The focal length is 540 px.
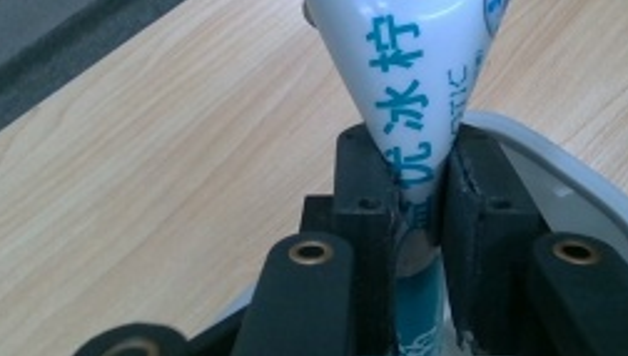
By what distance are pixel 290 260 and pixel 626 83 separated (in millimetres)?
271

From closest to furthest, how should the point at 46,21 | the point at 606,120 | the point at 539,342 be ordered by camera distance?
the point at 539,342 < the point at 606,120 < the point at 46,21

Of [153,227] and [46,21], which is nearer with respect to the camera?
[153,227]

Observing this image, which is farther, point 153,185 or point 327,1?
point 153,185

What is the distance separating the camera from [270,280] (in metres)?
0.068

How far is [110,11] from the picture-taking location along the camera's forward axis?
3.998ft

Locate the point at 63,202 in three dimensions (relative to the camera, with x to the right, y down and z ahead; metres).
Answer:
(-0.132, 0.013, 0.300)

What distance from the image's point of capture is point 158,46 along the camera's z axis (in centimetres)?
34.2

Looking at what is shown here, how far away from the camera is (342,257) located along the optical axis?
0.071 meters

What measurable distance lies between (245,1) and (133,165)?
12.8cm

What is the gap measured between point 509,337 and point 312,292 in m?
0.036

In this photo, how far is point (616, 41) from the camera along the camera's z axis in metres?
0.287

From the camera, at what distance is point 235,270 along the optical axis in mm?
265

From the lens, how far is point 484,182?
82 millimetres

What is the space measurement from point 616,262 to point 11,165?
0.326m

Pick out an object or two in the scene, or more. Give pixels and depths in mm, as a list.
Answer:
- white holder (599, 200): 137 mm
- white tube (412, 1): 78 mm

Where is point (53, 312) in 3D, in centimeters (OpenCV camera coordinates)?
(-12.3, 6.3, 27.1)

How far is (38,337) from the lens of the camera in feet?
0.877
